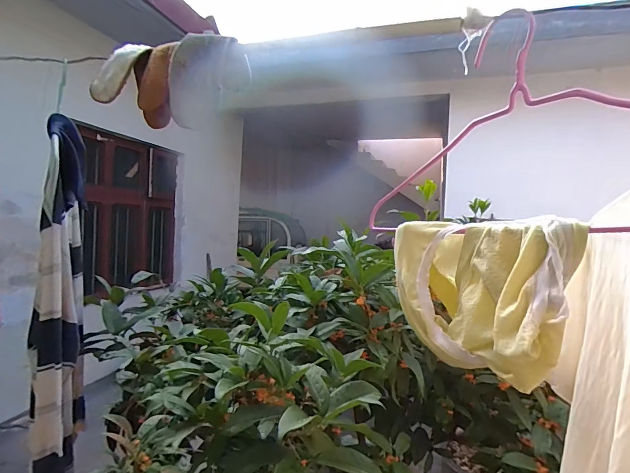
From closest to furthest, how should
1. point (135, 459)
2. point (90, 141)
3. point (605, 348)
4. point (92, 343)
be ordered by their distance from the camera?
point (605, 348) < point (135, 459) < point (92, 343) < point (90, 141)

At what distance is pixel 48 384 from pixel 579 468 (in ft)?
2.294

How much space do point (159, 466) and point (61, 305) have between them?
9.76 inches

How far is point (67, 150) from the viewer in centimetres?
57.8

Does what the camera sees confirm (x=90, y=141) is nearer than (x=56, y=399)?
No

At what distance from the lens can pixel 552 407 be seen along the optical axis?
638 millimetres

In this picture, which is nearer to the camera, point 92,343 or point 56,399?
point 56,399

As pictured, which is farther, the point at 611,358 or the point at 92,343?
the point at 92,343

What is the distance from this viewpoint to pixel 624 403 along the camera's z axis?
1.274ft

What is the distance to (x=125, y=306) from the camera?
88.1 cm

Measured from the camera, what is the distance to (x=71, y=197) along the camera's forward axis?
1.923ft

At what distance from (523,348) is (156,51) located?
585 mm

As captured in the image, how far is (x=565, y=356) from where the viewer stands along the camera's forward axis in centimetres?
48.9

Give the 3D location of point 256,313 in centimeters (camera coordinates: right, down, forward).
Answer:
(-7.6, 10.1, 48.1)

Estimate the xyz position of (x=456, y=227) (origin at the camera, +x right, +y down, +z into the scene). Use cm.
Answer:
(15.6, -1.0, 40.4)

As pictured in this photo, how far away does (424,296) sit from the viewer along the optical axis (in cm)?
42.9

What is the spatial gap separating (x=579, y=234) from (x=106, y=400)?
3.307ft

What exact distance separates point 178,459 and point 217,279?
516 mm

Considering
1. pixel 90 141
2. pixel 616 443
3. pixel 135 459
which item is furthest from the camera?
pixel 90 141

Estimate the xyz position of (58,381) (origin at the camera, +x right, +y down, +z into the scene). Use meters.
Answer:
(-0.347, 0.196, 0.496)

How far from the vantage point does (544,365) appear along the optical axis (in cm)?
30.2

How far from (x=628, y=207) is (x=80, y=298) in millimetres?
982

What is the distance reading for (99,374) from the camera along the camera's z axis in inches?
33.89
